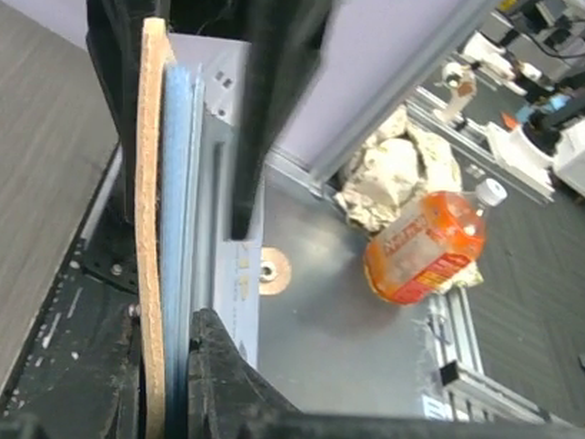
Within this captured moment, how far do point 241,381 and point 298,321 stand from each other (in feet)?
2.177

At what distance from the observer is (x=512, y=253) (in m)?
3.349

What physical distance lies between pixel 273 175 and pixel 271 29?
2.576ft

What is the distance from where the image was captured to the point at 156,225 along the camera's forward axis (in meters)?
0.118

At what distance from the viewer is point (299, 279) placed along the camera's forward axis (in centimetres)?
80.1

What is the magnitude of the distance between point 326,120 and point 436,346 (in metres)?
0.353

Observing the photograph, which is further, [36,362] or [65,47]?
[65,47]

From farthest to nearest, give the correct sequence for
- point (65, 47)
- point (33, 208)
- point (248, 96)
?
point (65, 47)
point (33, 208)
point (248, 96)

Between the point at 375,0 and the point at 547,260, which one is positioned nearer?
the point at 375,0

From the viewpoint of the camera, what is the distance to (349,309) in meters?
0.825

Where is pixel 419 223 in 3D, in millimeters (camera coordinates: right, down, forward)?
(158, 6, 840)

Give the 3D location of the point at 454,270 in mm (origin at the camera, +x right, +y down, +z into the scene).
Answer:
(197, 65, 828)

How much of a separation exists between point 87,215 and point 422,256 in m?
0.425

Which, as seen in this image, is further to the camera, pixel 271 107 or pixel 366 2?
pixel 366 2

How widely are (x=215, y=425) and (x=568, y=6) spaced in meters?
1.034

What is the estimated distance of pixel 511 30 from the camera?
95.6cm

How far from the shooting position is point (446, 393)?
32.76 inches

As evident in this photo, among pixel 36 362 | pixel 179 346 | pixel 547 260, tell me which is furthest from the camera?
pixel 547 260

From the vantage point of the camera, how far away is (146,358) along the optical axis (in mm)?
111

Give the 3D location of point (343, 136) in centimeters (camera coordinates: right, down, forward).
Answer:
(7.0, -12.0, 93.6)

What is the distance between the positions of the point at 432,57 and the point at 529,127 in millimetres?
697

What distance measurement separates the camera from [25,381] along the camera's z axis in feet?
1.581

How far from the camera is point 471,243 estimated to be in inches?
31.82
